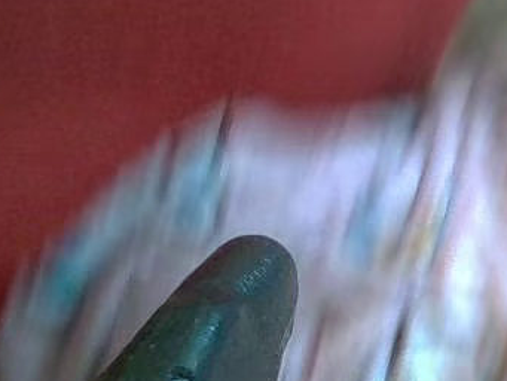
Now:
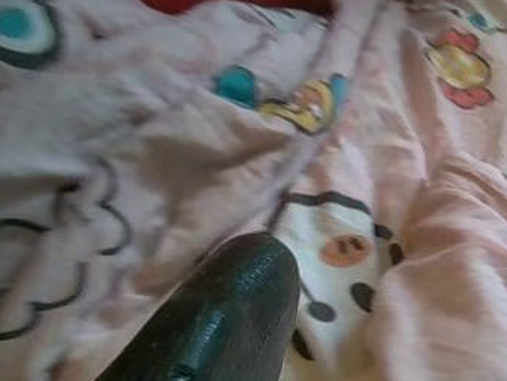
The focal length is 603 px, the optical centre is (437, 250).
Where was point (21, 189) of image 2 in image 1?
hidden
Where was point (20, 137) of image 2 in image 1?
hidden
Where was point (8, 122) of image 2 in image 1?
hidden
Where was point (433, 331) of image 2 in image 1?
out of view
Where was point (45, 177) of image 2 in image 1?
hidden
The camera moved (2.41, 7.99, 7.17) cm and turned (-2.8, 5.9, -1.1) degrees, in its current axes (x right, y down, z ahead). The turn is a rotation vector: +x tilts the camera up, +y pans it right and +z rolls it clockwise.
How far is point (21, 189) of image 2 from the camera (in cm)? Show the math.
In image 1: hidden, so can't triangulate
Estimated depth ≈ 33.1 cm
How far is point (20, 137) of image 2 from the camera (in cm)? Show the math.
In image 1: hidden, so can't triangulate
Estimated depth ≈ 33.6 cm
